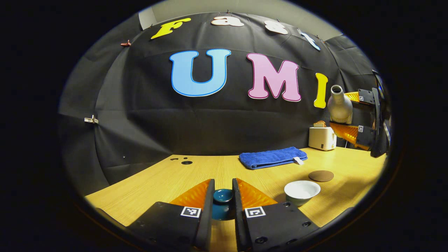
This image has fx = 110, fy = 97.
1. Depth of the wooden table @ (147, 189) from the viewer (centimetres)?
22.1 cm
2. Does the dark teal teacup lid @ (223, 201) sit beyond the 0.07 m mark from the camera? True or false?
true
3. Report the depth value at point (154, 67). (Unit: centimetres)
46.2 cm
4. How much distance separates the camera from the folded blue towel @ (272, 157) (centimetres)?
49.6 cm
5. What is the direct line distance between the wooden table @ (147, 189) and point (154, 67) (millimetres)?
669 mm
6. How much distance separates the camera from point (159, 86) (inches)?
19.7 in
